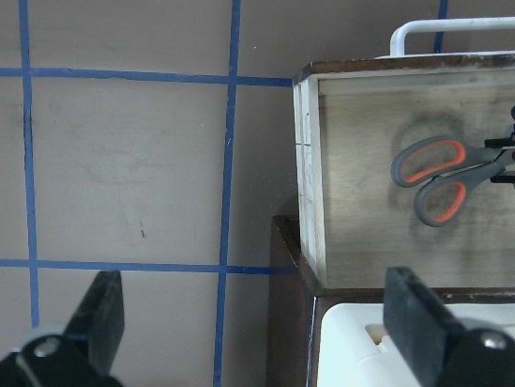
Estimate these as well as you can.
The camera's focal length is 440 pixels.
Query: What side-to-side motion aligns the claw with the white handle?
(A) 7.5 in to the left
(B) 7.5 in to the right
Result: (B)
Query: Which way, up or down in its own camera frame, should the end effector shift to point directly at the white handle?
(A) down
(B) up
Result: (B)
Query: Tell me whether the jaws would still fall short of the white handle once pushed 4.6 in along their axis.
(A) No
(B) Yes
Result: (B)
